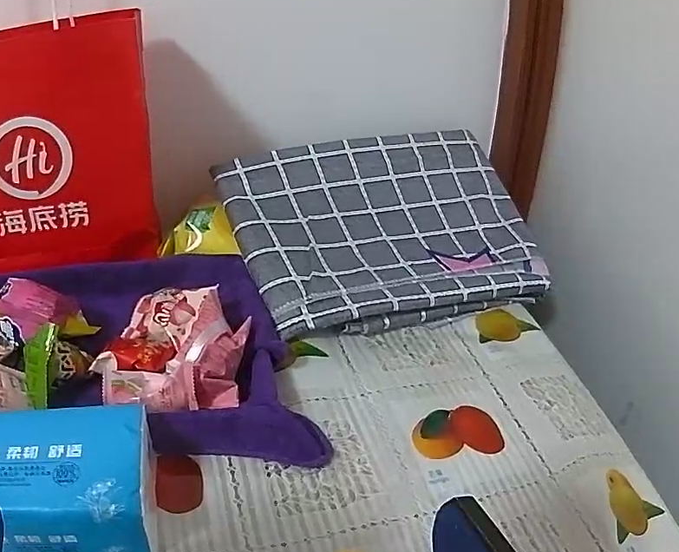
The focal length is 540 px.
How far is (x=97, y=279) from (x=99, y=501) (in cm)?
28.2

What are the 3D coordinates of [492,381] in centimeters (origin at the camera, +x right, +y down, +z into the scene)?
(14.2, 9.1, 46.8)

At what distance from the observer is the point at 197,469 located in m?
0.348

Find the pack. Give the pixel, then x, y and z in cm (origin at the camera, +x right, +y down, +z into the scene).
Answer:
(34,478), at (-17.4, 11.6, 25.5)

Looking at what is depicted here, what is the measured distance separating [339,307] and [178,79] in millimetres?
313

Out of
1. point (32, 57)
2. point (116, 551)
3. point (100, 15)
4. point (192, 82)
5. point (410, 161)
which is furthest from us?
point (410, 161)

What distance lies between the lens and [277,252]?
505 mm

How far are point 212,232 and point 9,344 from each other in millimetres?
229

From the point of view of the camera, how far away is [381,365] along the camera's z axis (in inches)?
18.38

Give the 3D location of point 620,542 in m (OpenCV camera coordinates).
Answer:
(0.227, 0.187, 0.331)

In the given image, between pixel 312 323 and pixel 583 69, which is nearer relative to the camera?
pixel 312 323

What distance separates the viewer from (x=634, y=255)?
0.558m

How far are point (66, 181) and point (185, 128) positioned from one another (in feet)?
0.591

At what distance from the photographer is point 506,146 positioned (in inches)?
27.76

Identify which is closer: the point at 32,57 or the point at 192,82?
the point at 32,57

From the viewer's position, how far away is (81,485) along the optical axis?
260 mm

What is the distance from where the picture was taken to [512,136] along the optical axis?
69.3 cm

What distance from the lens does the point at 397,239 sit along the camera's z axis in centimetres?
57.3
